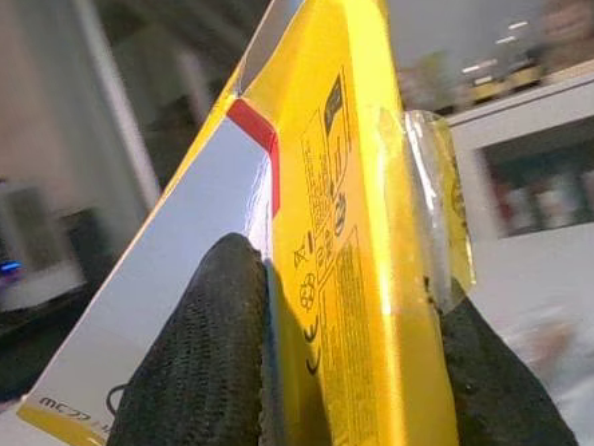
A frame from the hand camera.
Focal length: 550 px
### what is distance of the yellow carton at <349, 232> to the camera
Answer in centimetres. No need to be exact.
Estimated at 7cm.

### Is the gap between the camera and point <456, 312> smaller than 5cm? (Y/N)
N

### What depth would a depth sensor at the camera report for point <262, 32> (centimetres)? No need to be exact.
That's 12cm.

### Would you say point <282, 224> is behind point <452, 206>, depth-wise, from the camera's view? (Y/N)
Y

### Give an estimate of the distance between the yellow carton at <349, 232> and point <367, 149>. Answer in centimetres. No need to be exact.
Roughly 1cm in a straight line.

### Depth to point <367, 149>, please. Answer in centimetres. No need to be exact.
Roughly 7cm.

